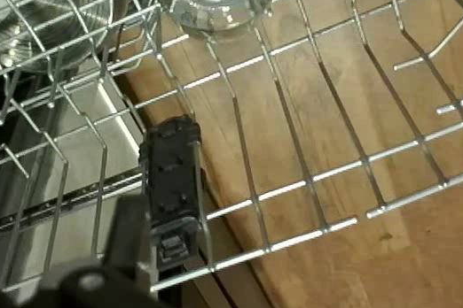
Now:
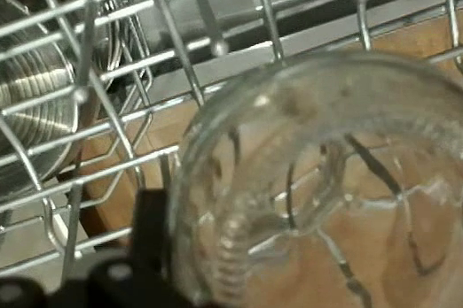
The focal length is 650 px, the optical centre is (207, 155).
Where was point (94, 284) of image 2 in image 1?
on the gripper
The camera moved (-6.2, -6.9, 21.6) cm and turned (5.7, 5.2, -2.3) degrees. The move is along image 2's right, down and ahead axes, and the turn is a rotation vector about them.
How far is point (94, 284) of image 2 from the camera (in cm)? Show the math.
In image 1: it moves with the camera, so can't triangulate
Depth by eye ≈ 11.5 cm
